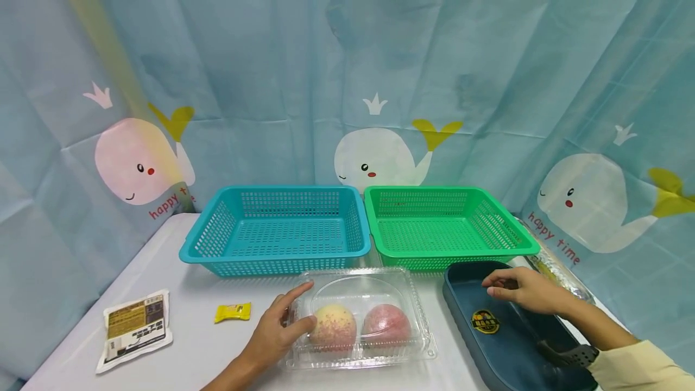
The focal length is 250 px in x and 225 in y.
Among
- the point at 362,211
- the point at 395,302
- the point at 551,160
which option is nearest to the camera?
the point at 395,302

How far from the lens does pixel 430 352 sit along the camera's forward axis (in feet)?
1.23

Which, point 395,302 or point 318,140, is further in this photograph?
point 318,140

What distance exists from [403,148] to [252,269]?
1.514ft

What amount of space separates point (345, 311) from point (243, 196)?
0.41 meters

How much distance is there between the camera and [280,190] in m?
0.65

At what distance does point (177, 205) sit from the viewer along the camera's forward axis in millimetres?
698

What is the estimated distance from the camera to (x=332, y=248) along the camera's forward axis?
614mm

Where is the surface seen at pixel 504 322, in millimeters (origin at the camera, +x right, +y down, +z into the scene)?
(290, 272, 488)

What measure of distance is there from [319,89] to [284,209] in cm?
35.2

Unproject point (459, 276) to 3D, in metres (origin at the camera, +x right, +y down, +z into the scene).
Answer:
(0.271, 0.232, 0.652)

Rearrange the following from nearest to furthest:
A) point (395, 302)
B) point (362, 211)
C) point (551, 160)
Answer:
point (395, 302)
point (362, 211)
point (551, 160)

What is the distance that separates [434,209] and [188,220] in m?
0.68

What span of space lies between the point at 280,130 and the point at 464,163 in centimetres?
48.2

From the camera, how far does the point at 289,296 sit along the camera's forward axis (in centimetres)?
39.1

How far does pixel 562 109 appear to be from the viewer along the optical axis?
58.9 centimetres

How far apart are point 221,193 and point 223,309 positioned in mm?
286

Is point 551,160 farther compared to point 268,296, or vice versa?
point 551,160

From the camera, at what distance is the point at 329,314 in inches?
15.69

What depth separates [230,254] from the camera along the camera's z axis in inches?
22.72

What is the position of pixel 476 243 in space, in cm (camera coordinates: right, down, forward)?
(31.7, 13.8, 65.8)

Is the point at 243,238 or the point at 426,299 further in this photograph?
the point at 243,238

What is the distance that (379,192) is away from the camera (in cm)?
68.4
